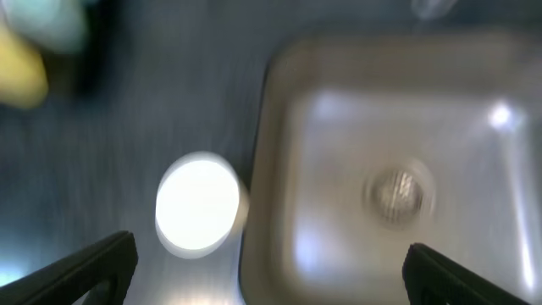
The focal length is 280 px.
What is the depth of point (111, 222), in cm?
34.8
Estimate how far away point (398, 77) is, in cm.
38.4
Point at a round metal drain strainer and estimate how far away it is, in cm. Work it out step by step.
Position in the image: (395, 191)
Edge pixels: (379, 175), (413, 216)
Size in pixels = sqrt((413 - 379)^2 + (216 - 175)^2) = 53 px
Actual size: about 6.1 cm
Distance = focal length * actual size / size in pixels = 280 * 6.1 / 53 = 32.2 cm
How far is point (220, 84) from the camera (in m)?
0.387
